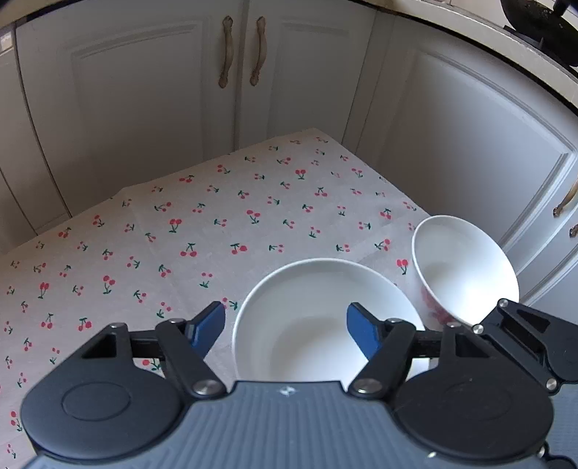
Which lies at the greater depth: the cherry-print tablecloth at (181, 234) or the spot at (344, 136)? The spot at (344, 136) sits farther back.
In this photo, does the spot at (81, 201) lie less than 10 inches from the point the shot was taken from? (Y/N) N
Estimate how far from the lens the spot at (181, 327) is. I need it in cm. Estimated at 9.7 centimetres.
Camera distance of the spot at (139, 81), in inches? 13.0 inches, roughly.
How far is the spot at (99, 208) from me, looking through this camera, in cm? Around 23.2 centimetres.
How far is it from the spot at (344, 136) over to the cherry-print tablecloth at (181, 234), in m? Around 0.687 metres.
